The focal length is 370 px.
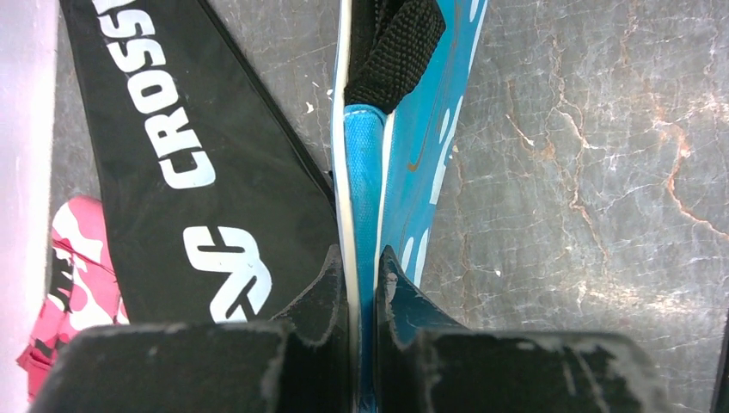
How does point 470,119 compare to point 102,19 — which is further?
point 102,19

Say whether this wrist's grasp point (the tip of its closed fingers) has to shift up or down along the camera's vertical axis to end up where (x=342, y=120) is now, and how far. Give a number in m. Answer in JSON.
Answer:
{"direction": "up", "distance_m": 0.043}

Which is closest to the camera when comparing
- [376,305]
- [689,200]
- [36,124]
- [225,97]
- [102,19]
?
[376,305]

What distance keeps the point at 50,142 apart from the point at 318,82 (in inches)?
14.58

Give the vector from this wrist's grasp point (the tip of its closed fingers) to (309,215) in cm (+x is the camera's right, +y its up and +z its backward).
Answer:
(-5.3, 1.1, -18.8)

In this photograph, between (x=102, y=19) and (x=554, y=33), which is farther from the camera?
(x=102, y=19)

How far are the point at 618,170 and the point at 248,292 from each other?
32.5 cm

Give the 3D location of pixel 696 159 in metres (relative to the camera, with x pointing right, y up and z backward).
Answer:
(0.238, 0.035, -0.269)

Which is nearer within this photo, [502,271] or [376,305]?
[376,305]

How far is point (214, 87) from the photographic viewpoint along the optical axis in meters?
0.36

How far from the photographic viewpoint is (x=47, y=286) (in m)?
0.47

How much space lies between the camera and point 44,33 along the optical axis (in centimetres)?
45.8

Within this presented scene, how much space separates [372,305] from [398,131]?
0.202 ft

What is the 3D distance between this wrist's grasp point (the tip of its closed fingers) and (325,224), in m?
0.19

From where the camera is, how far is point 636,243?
0.924ft

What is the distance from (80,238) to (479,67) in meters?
0.42

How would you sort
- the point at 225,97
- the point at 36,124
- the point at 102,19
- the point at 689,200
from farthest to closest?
the point at 36,124
the point at 102,19
the point at 225,97
the point at 689,200

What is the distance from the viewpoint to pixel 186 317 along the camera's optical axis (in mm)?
348

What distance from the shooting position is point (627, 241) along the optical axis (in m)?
0.28

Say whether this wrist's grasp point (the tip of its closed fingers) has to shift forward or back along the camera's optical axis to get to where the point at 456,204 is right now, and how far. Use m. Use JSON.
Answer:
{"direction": "forward", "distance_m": 0.170}

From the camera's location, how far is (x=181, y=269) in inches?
13.80

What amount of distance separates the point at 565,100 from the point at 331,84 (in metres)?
0.20

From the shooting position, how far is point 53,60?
0.46 meters

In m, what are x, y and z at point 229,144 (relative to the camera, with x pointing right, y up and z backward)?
(-0.133, 0.059, -0.349)

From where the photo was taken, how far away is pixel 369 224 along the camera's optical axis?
0.355 ft

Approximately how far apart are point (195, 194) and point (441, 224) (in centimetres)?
23.0

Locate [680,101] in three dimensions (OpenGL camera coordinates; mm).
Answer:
(228, 78, -270)
